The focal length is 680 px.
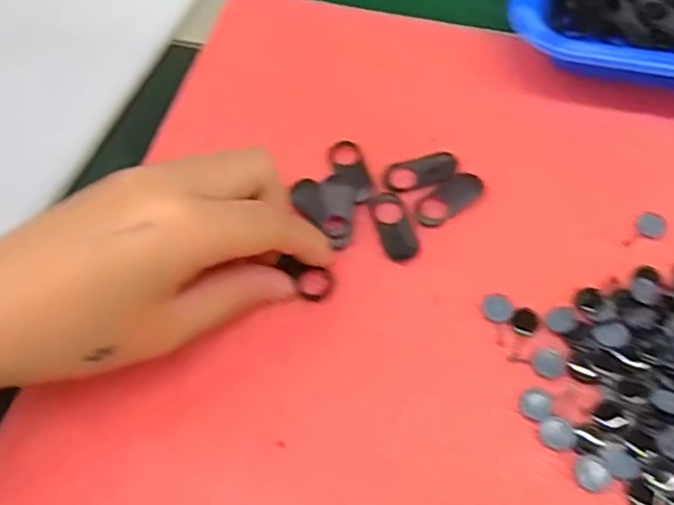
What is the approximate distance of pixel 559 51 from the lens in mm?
270

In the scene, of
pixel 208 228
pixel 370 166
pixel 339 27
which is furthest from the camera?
pixel 339 27

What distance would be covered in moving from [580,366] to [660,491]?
0.04 m

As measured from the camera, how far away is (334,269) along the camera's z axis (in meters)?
0.26

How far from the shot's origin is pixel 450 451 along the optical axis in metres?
0.23

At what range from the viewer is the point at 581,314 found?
24.3 centimetres

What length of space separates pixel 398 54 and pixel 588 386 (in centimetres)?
16.8

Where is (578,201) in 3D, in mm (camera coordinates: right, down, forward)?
(96, -21, 265)

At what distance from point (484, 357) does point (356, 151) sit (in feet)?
0.33

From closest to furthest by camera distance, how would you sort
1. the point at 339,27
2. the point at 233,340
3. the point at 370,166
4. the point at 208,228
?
the point at 208,228 < the point at 233,340 < the point at 370,166 < the point at 339,27

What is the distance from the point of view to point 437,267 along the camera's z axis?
258 millimetres

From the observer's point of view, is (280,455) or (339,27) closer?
(280,455)

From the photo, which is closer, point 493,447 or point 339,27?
point 493,447

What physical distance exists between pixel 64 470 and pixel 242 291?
0.276 feet

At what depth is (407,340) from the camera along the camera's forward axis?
24.6 centimetres

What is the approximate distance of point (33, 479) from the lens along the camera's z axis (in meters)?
0.24

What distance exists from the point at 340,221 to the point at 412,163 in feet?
0.14

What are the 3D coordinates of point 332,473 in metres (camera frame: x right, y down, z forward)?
(-0.001, 0.073, 0.230)

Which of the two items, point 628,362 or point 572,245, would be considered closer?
point 628,362

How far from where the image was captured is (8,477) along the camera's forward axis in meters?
0.24

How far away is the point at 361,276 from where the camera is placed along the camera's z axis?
0.847ft

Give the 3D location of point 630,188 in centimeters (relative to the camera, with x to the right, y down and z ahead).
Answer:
(11.7, -2.6, 26.6)

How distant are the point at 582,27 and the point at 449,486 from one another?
0.21 metres
